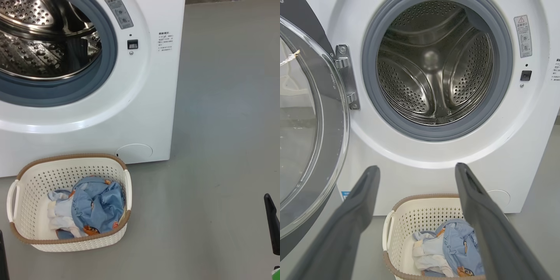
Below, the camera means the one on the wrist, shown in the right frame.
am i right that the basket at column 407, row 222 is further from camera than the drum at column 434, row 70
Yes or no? Yes
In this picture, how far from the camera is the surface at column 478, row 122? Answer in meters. 0.471 m
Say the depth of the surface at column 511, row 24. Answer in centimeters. 36.5 cm
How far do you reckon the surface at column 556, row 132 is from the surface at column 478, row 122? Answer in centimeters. 93.8 cm
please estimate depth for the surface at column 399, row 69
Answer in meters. 0.435 m
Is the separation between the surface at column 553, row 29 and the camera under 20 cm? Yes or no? No
